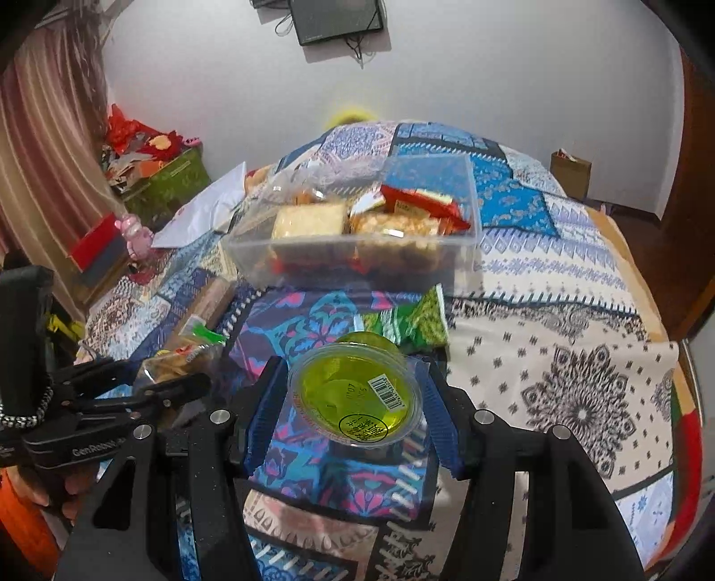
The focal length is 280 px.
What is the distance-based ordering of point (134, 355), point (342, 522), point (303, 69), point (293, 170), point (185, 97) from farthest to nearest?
point (185, 97) → point (303, 69) → point (293, 170) → point (134, 355) → point (342, 522)

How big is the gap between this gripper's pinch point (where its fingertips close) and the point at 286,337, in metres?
0.13

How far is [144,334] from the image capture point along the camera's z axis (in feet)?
1.14

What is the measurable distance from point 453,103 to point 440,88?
0.10 m

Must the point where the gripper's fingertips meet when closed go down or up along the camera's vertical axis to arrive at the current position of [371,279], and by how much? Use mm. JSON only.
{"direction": "up", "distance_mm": 53}

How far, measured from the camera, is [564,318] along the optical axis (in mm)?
186

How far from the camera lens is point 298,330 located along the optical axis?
0.25 m

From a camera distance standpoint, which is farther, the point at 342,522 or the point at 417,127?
the point at 417,127

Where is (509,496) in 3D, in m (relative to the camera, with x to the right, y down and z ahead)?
(0.037, 0.046, 0.043)

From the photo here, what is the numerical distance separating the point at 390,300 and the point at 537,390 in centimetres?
14.9

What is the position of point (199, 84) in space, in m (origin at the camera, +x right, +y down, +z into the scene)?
(-0.874, -1.237, 1.069)

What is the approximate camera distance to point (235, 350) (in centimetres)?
25.0

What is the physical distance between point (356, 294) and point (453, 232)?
0.11 metres

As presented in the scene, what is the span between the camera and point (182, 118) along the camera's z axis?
124.1 centimetres

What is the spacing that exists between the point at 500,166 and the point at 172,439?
0.55 meters

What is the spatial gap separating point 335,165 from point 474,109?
1055 millimetres

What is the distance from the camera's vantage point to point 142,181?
1105 millimetres

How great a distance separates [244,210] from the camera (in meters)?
0.45

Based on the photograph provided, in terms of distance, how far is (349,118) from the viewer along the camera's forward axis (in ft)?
3.93

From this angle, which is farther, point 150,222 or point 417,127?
point 150,222

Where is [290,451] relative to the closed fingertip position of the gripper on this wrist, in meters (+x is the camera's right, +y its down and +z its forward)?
(-0.042, 0.069, 0.036)

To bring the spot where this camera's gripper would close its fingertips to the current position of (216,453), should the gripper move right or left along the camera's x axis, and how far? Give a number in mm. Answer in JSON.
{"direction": "left", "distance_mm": 37}

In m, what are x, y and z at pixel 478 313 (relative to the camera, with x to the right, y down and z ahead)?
(0.112, 0.015, 0.221)

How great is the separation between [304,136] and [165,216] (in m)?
0.91

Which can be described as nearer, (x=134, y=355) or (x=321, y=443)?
(x=321, y=443)

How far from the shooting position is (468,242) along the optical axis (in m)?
0.19

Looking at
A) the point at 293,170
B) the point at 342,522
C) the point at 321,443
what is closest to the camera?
the point at 342,522
